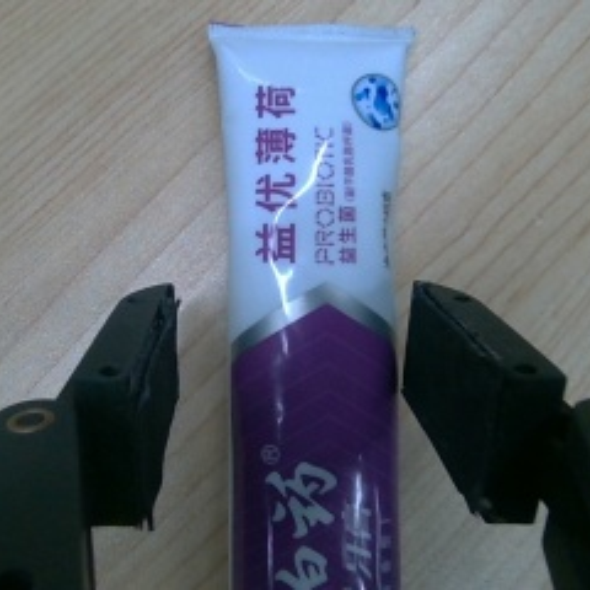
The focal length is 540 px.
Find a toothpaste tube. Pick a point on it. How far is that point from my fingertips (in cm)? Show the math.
Where the fingertips would meet: pixel (284, 330), depth ~ 11.4 cm
Toothpaste tube: pixel (313, 77), depth ~ 11.4 cm
Forward = object depth - fingertip depth = 11.4 - 11.4 = 0.0 cm
Right of the fingertips ~ 0.6 cm
Down from the fingertips ~ -5.4 cm
Distance = sqrt(forward**2 + right**2 + down**2) = sqrt(0.0**2 + 0.6**2 + (-5.4)**2) = 5.4 cm
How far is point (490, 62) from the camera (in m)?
0.13
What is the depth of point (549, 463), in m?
0.07
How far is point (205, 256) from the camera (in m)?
0.12
